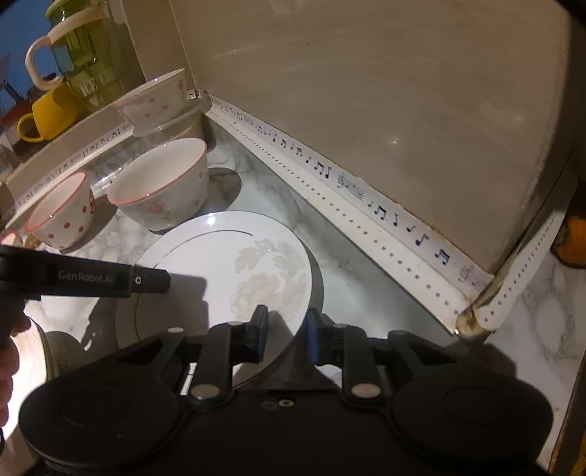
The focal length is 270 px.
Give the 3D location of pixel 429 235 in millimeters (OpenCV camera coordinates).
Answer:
(67, -6, 115)

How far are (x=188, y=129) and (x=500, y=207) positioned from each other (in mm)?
373

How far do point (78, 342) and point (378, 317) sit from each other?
0.257 metres

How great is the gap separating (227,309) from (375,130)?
0.450ft

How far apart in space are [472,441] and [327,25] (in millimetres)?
154

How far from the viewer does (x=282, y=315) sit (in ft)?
0.517

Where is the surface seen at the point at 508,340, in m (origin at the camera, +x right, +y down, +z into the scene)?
(0.152, 0.063, 0.132)

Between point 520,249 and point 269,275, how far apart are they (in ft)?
0.511

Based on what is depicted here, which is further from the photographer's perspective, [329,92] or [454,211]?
[329,92]

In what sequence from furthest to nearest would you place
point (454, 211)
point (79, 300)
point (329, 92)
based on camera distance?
point (79, 300)
point (329, 92)
point (454, 211)

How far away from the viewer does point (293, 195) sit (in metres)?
0.208

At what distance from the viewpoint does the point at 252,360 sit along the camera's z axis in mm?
95

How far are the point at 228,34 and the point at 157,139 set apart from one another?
7.88 inches

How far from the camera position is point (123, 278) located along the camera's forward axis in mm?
134

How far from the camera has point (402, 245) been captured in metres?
0.129

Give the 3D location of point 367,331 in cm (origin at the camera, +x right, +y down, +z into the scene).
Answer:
(5.1, 5.2, 16.2)

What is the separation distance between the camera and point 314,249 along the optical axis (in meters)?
0.209

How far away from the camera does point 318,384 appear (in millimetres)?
146

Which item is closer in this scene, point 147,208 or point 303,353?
point 303,353

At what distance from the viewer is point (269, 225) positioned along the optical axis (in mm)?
199

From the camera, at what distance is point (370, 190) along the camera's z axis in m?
0.142

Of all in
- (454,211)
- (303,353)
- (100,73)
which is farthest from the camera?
(100,73)

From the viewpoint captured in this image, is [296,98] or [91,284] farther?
[296,98]
